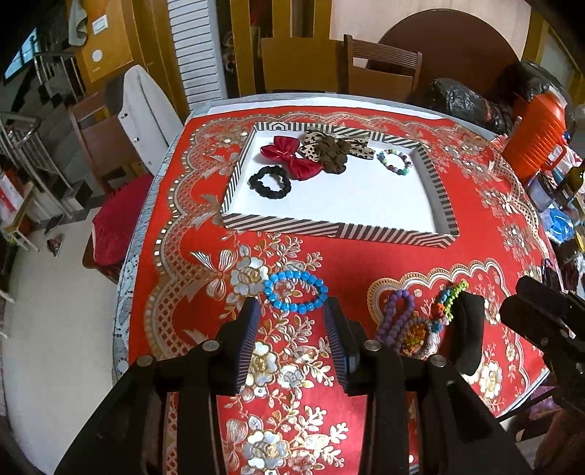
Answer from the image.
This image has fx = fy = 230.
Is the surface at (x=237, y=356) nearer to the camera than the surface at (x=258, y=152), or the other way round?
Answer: surface at (x=237, y=356)
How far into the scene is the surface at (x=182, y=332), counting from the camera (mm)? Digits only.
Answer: 226
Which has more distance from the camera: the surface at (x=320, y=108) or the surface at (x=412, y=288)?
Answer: surface at (x=320, y=108)
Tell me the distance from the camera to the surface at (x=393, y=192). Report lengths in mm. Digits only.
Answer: 337
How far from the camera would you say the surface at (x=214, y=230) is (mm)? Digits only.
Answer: 296
